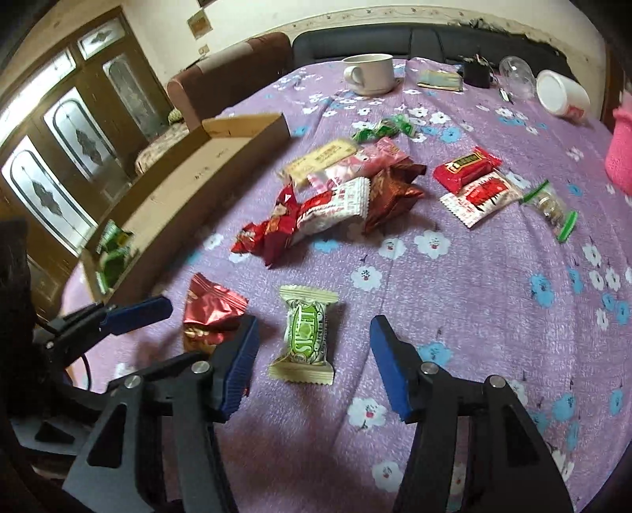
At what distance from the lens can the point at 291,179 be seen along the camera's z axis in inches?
8.68

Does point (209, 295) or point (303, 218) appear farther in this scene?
point (303, 218)

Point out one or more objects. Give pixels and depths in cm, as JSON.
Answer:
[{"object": "red bag", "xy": [211, 316], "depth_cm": 12.7}]

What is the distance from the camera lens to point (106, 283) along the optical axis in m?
0.186

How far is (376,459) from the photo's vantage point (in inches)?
3.49

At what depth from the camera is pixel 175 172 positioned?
1.083 ft

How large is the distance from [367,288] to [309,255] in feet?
0.160

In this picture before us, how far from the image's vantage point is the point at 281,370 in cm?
12.1

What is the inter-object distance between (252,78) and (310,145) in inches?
57.33

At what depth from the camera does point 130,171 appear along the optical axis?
2.254 m

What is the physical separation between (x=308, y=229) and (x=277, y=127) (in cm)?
16.1

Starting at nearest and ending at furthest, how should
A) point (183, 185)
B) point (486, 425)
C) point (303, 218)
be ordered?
1. point (486, 425)
2. point (303, 218)
3. point (183, 185)

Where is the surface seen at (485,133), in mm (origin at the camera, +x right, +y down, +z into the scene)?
(200, -149, 201)

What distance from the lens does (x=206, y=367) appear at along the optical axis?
0.075 m

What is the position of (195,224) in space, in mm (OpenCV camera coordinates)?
(-116, -35, 217)

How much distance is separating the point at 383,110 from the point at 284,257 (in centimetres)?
24.1

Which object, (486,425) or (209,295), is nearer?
(486,425)

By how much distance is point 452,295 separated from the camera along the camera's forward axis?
5.03 inches
